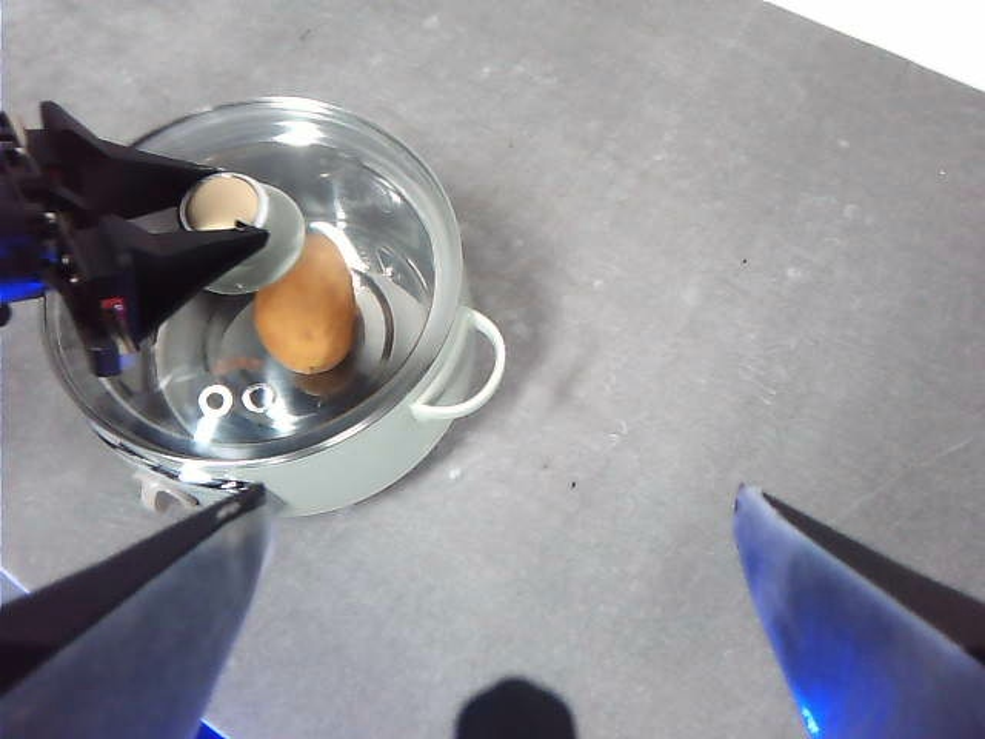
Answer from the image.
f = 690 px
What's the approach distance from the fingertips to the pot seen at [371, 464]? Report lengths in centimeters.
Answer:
25.6 centimeters
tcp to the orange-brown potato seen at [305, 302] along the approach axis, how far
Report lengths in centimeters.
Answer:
30.5 centimeters
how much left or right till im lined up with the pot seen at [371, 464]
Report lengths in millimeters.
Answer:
80 millimeters left
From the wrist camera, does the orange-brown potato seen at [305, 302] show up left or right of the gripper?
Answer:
left
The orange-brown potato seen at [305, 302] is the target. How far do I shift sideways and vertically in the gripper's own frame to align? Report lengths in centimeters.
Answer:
12.4 centimeters left and 4.7 centimeters down
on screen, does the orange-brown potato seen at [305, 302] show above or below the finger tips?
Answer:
above
